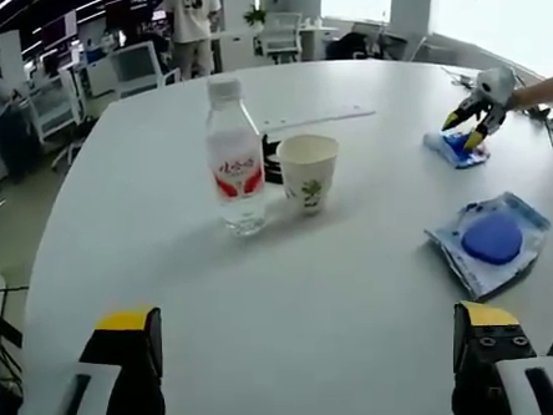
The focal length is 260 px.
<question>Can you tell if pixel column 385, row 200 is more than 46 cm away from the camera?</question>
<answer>no</answer>
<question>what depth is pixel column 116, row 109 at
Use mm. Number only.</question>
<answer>749</answer>
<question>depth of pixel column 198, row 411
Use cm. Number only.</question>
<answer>16.3</answer>
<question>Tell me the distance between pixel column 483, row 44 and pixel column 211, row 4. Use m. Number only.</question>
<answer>2.615</answer>
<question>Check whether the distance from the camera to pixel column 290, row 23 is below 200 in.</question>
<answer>yes</answer>
